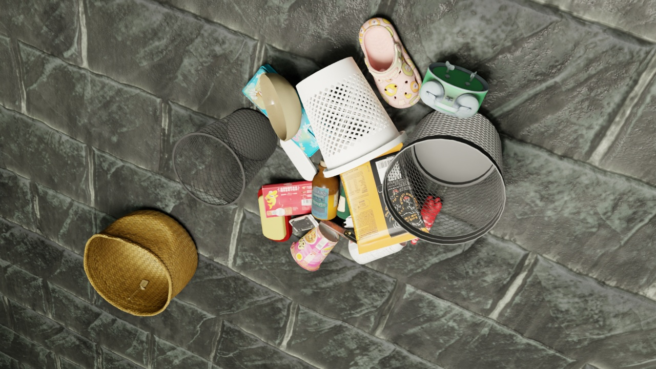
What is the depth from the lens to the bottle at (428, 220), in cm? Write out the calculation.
Edges: (437, 197), (413, 244)
Actual size parallel to the image plane ~ 12.8 cm
Size in pixels = sqrt((437 - 413)**2 + (244 - 197)**2) = 53 px
Focal length ~ 470 px
Distance = focal length * actual size / size in pixels = 470 * 12.8 / 53 = 113.5 cm
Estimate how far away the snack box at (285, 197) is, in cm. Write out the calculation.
Edges: (263, 201), (311, 196)
Actual size parallel to the image plane ~ 12.6 cm
Size in pixels = sqrt((311 - 263)**2 + (201 - 196)**2) = 48 px
Distance = focal length * actual size / size in pixels = 470 * 12.6 / 48 = 123.4 cm
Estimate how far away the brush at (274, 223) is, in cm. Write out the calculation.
Edges: (261, 188), (267, 238)
Actual size parallel to the image plane ~ 13.7 cm
Size in pixels = sqrt((267 - 261)**2 + (238 - 188)**2) = 50 px
Distance = focal length * actual size / size in pixels = 470 * 13.7 / 50 = 128.8 cm
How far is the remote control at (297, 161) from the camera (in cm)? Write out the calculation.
Edges: (284, 140), (312, 180)
Actual size parallel to the image plane ~ 12.3 cm
Size in pixels = sqrt((312 - 284)**2 + (180 - 140)**2) = 49 px
Distance = focal length * actual size / size in pixels = 470 * 12.3 / 49 = 118.0 cm
